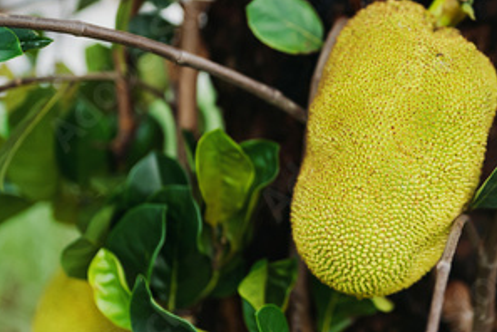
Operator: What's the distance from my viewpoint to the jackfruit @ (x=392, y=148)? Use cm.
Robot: 89.5 cm
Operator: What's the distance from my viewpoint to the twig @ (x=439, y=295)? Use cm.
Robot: 86.4 cm
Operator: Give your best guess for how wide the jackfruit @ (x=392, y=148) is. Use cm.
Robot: 17.0 cm
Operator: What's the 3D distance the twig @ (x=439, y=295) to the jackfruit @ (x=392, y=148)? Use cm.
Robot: 14.3 cm
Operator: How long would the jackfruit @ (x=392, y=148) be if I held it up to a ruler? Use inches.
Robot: 10.9 in
